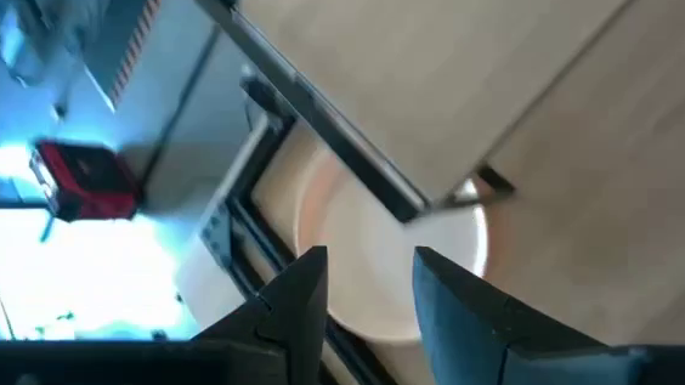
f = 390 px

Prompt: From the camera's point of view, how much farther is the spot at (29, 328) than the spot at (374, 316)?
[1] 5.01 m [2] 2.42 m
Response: [2] 2.42 m

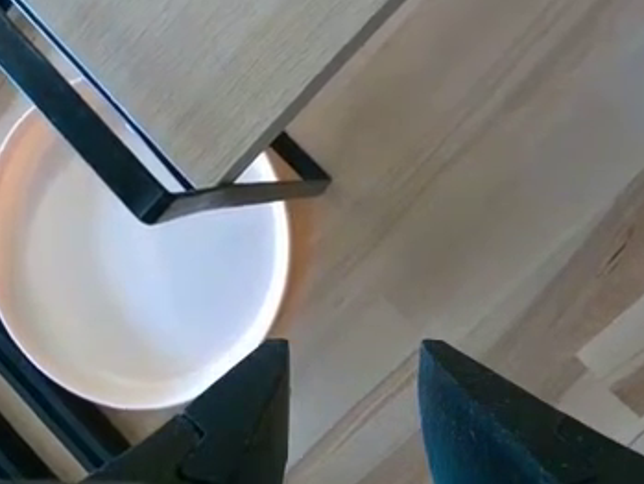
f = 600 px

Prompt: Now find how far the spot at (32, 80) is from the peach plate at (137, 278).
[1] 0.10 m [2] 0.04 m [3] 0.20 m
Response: [3] 0.20 m

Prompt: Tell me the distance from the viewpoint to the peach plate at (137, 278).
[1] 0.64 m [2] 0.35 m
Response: [2] 0.35 m

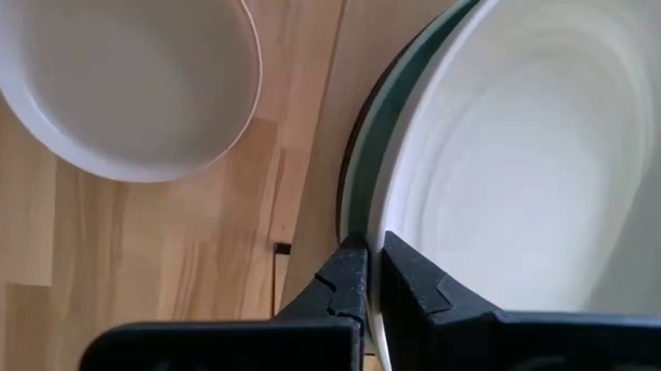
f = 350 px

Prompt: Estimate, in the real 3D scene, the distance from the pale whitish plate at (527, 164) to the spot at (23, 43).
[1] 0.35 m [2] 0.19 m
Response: [1] 0.35 m

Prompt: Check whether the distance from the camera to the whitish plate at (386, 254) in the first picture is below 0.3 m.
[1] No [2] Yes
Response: [1] No

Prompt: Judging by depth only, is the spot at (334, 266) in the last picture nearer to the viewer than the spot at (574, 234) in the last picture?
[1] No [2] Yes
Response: [2] Yes

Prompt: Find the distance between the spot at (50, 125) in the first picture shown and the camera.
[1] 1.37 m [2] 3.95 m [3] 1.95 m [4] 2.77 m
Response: [4] 2.77 m

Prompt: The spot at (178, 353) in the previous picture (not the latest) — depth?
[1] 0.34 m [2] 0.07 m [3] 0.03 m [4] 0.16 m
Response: [1] 0.34 m

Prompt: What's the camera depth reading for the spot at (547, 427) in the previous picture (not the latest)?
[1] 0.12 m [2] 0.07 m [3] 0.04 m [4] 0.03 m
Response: [2] 0.07 m

